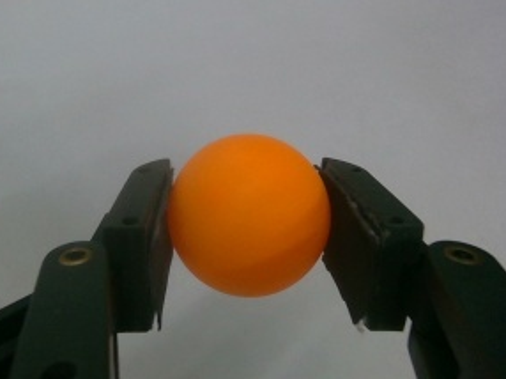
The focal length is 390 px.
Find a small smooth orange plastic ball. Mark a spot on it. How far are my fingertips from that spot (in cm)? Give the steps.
Where the fingertips would meet: pixel (241, 192), depth ≈ 11.4 cm
Small smooth orange plastic ball: pixel (248, 209), depth ≈ 7.8 cm
Forward = object depth − fingertip depth = 7.8 − 11.4 = -3.6 cm
Right of the fingertips ≈ -0.2 cm
Down from the fingertips ≈ 0.1 cm
Total distance = √(forward² + right² + down²) = √((-3.6)² + (-0.2)² + 0.1²) = 3.6 cm
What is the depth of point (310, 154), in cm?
24.1
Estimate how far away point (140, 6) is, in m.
0.282
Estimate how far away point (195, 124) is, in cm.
23.4
